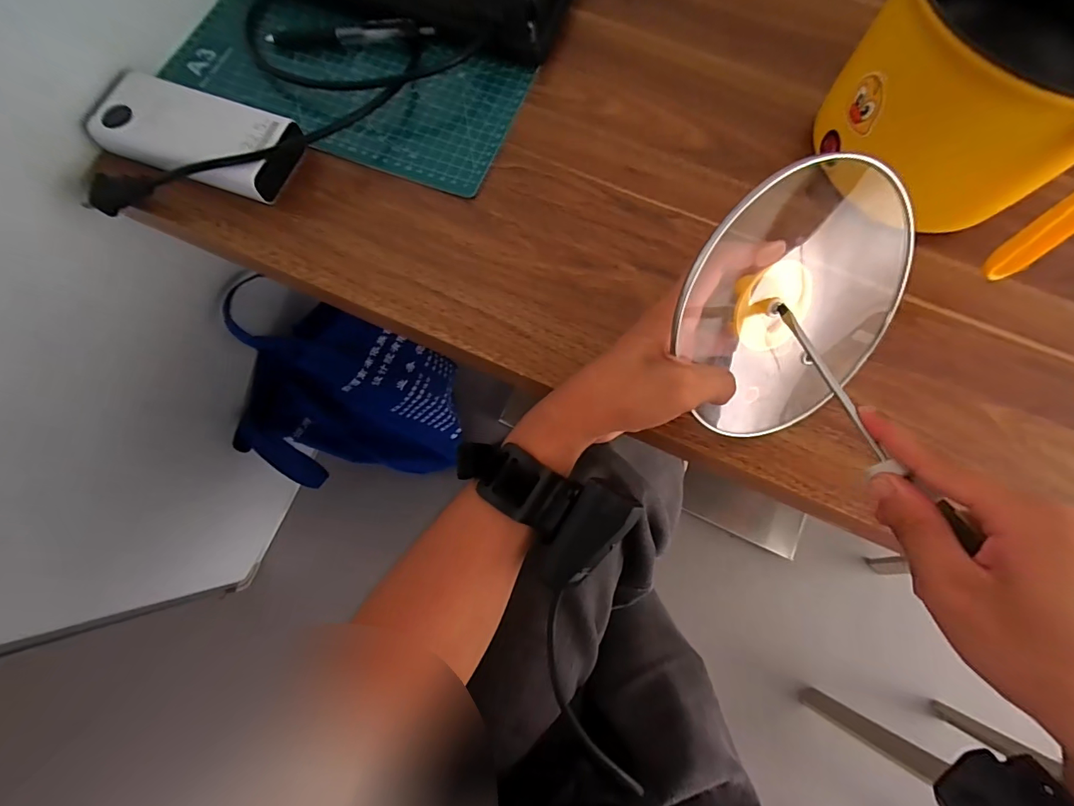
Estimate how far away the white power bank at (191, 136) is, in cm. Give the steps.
Endpoints: (97, 101), (296, 166)
Physical span ≈ 16.4 cm
Apparent span = √((296 − 97)² + (166 − 101)²) = 209 px
Focal length ≈ 450 px
Distance = focal length × physical span / apparent span = 450 × 16.4 / 209 = 35.3 cm
